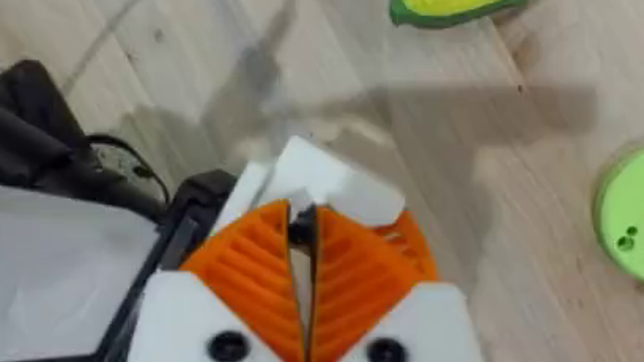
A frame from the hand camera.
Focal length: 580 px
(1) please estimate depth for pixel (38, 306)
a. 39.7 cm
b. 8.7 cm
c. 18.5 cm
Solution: c
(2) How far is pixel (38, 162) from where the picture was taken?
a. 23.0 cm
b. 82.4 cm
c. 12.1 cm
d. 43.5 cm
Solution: a
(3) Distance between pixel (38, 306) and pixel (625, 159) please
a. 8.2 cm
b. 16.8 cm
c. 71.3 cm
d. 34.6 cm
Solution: d
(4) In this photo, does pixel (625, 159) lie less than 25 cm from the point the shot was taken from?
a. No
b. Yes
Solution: a
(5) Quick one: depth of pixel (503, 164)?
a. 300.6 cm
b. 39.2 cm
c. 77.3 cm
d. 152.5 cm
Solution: b
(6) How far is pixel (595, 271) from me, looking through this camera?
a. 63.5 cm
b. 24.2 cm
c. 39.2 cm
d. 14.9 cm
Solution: c
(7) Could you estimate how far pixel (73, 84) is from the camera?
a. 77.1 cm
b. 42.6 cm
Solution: b
